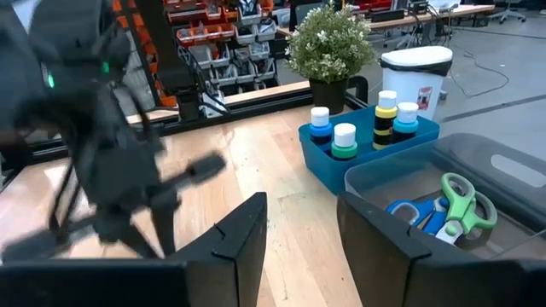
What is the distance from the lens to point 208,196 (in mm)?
427

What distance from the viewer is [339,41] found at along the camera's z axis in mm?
511

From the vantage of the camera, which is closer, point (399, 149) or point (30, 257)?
point (30, 257)

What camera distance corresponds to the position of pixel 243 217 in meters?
0.080

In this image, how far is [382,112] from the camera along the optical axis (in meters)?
0.445

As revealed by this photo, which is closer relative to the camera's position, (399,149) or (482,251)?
(482,251)

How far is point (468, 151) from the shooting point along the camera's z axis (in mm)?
351

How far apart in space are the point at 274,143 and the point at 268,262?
0.274 metres

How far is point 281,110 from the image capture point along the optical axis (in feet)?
2.243

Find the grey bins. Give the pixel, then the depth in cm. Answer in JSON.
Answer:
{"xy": [372, 182], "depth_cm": 38.2}

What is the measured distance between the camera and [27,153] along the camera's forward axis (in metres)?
0.573

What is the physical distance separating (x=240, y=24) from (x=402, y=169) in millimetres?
1956

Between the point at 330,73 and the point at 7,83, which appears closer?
the point at 7,83

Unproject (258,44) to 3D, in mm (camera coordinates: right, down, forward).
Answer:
(-117, -842, 2101)

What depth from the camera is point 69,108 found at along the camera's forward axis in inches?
7.83

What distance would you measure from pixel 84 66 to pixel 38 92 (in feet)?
0.206

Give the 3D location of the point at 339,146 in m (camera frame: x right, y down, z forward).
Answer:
(0.085, -0.012, 0.359)

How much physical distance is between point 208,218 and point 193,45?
6.439 ft
